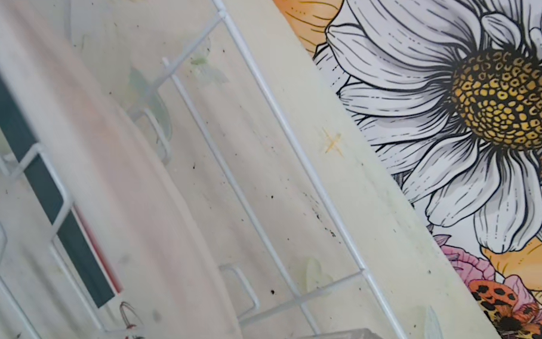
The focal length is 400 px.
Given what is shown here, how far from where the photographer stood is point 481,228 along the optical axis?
17.65 inches

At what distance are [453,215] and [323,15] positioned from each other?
0.252 meters

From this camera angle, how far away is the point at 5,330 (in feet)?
0.645

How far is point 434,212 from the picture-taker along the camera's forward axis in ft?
1.547

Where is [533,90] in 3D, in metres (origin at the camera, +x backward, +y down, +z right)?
(-0.359, -0.062, 0.229)

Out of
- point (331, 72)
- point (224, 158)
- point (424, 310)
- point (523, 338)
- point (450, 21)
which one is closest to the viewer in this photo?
point (224, 158)

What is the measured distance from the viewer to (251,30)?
0.391m

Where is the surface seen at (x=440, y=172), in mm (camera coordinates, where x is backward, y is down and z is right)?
(-442, 6, 186)

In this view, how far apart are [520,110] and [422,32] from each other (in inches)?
4.36

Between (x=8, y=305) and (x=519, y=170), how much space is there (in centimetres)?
43.2

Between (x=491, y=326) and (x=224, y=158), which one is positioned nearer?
(x=224, y=158)

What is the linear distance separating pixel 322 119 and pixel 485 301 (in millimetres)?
312

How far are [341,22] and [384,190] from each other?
0.168 m

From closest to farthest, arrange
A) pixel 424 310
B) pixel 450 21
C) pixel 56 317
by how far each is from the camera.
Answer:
pixel 56 317
pixel 450 21
pixel 424 310

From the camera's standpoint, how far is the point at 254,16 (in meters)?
0.402

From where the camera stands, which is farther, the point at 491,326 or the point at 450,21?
the point at 491,326

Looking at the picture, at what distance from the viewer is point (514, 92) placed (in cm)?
36.7

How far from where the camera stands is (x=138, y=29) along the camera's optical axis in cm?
31.5

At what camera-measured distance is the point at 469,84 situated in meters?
0.384

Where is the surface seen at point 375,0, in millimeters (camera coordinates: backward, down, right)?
(-395, -145, 98)

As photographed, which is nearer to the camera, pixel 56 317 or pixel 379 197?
pixel 56 317

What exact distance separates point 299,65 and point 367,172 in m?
0.125

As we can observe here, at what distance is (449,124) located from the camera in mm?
413
